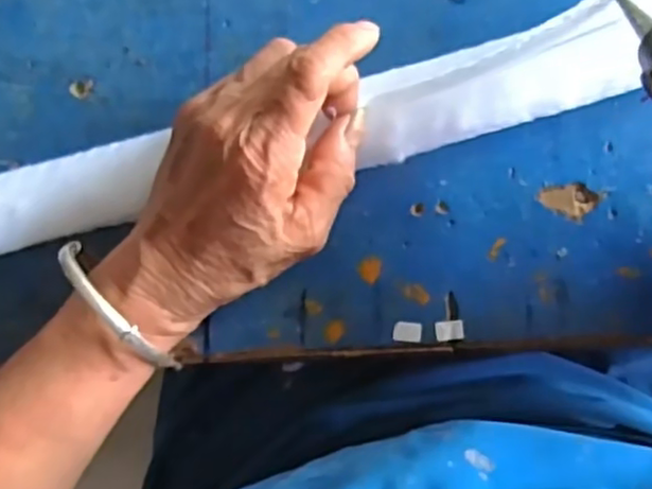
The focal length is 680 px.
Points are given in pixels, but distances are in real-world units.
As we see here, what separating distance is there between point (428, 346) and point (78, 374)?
0.487 feet

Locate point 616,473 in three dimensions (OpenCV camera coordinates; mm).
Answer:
(93, 73, 216)

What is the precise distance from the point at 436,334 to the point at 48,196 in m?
0.18

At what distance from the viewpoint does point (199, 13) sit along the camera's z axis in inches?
12.68

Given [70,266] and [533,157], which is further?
[533,157]

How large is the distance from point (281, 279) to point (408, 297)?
2.31 inches

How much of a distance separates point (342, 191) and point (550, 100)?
0.322 ft

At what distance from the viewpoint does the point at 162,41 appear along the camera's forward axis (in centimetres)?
32.4

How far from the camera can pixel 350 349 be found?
0.31m

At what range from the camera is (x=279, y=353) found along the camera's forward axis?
0.31 meters

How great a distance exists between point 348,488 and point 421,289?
12.2 centimetres

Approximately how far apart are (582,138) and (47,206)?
9.49 inches

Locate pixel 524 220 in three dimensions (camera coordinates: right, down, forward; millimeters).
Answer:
(89, -11, 299)

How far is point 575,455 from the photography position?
0.22m

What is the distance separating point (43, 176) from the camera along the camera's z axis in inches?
12.13

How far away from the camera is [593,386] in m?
0.32

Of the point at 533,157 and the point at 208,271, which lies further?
the point at 533,157

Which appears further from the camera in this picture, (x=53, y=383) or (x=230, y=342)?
(x=230, y=342)

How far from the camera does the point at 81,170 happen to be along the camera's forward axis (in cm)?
30.6

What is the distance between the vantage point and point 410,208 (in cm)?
30.7

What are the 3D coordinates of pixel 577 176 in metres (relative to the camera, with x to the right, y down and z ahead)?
(0.112, -0.030, 0.297)
